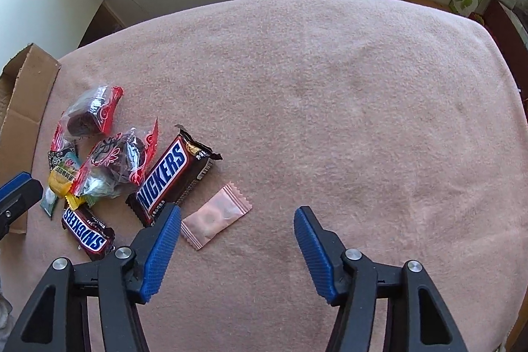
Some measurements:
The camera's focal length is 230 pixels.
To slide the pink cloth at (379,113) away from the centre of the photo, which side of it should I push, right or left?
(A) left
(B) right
(A)
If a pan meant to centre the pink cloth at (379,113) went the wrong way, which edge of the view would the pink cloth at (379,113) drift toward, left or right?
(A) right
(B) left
(A)
